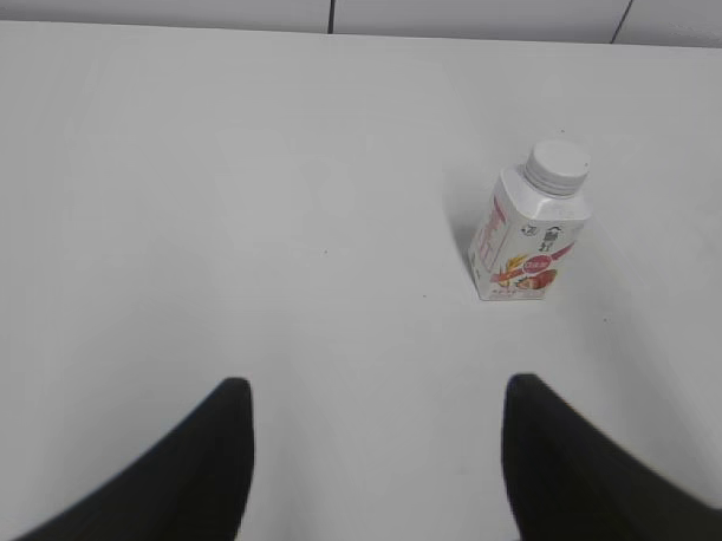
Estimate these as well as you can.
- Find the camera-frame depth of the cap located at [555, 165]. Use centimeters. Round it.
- Somewhere near 39 cm.
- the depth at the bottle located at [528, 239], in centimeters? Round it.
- The camera is 41 cm from the bottle located at [528, 239].
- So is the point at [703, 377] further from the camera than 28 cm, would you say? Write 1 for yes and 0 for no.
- 1
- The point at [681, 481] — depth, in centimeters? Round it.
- Its depth is about 38 cm.
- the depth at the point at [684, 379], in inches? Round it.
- I'd say 17 in.
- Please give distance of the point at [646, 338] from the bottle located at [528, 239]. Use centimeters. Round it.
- Around 13 cm, point to point.
